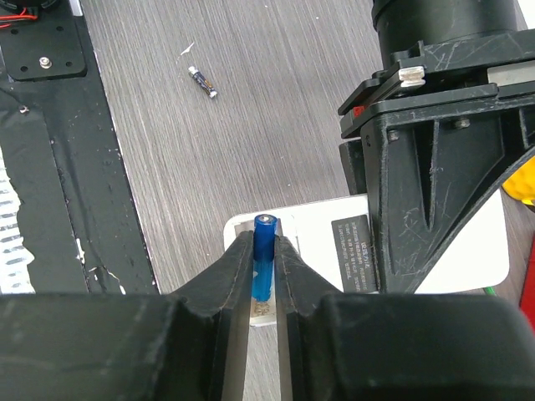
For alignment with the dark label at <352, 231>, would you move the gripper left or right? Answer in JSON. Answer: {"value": "right"}
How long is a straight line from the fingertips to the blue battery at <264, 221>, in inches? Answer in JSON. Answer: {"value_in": 0.6}
